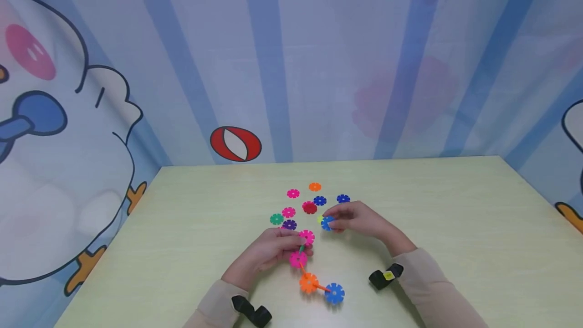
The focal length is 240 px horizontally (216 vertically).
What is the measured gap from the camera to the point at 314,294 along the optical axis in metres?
0.42

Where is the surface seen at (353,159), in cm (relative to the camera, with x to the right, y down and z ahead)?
(18.1, -1.6, 69.1)

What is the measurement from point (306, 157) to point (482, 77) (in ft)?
1.51

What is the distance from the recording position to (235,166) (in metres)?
0.70

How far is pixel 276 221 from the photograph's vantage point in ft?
1.79

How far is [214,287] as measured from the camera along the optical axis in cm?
37.6

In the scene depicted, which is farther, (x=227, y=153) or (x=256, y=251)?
(x=227, y=153)

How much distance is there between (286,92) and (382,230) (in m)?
0.38

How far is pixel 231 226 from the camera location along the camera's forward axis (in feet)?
1.77

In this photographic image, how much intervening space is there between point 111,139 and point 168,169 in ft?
0.63

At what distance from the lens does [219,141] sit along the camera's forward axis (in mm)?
647

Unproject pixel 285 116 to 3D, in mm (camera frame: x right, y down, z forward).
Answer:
(-18, -131, 591)

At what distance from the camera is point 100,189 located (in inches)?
19.47

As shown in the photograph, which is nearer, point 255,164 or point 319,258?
point 319,258

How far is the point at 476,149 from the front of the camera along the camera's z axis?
67.2 centimetres

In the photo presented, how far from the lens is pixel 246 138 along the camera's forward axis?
0.64 metres

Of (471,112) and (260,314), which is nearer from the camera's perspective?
(260,314)

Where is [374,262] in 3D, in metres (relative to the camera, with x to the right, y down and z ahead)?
(0.162, 0.214, 0.465)

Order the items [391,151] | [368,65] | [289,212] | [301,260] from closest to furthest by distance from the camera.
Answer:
1. [301,260]
2. [368,65]
3. [289,212]
4. [391,151]

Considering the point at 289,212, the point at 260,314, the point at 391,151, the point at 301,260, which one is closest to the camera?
the point at 260,314

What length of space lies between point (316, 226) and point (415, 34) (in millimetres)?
472

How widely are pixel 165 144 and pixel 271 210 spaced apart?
1.212ft

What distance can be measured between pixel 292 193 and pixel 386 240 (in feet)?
0.88
